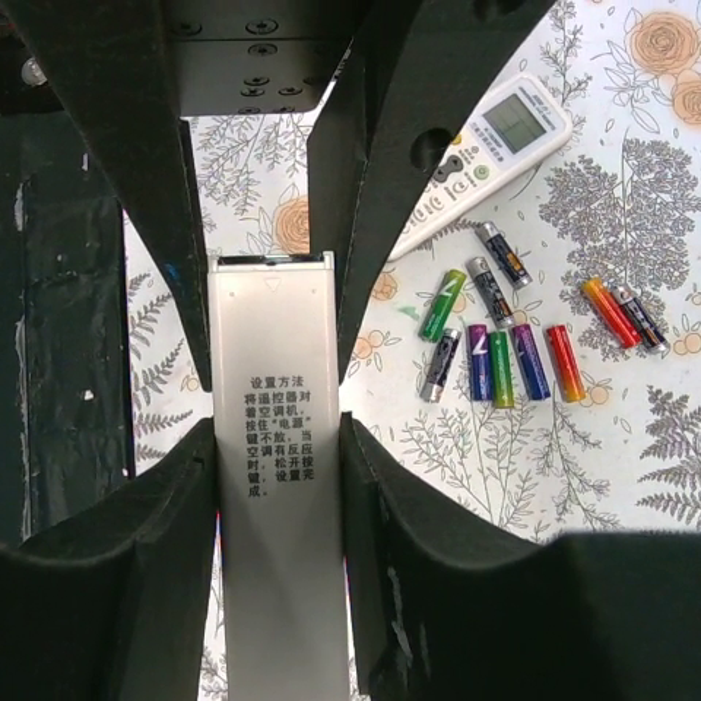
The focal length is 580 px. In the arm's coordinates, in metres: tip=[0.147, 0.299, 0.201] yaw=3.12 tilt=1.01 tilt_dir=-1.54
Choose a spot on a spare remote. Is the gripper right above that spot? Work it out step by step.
Spare remote: pixel (484, 146)
Where the gripper would land: (281, 430)
Offset right in the picture ≈ 0.097 m
Offset up in the picture ≈ 0.157 m
Picture right, in the arm's axes = (cos(yaw), sin(yaw)) = (cos(3.12), sin(3.12)) = (-1.000, 0.022)
Picture up, in the arm's axes = (-sin(yaw), cos(yaw)) = (-0.022, -1.000)
Move = offset right × picture right + offset up × picture up = 0.097 × (-1.000, 0.022) + 0.157 × (-0.022, -1.000) = (-0.100, -0.155) m
Target = tip + move = (0.147, 0.299) + (-0.100, -0.155) = (0.047, 0.144) m
Length of the move = √((-0.100)² + (-0.155)²) = 0.184 m
Lined up (within 0.02 m)? 0.184 ≥ 0.02, so no
